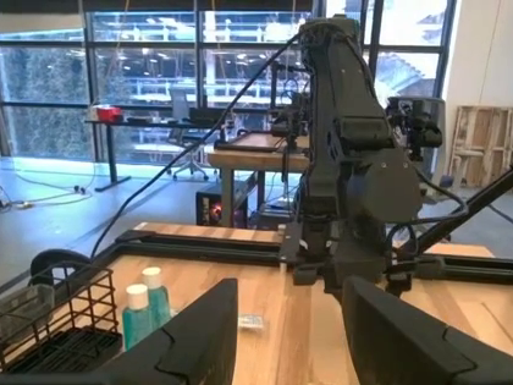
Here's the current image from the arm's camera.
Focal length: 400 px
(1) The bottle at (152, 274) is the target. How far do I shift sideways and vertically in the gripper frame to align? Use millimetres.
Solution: Go 139 millimetres left and 163 millimetres down.
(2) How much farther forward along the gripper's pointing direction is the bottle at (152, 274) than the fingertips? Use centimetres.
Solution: 32.7 centimetres or so.
